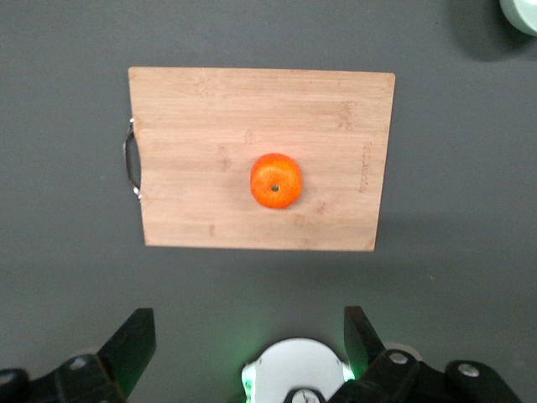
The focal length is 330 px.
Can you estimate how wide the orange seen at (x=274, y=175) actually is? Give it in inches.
approximately 2.4 in
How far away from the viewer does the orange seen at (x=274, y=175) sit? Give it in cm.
approximately 38.2 cm
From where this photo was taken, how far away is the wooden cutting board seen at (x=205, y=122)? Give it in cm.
approximately 41.6 cm
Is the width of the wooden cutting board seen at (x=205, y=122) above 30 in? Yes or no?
no
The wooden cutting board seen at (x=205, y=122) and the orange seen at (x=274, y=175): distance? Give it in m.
approximately 0.118 m
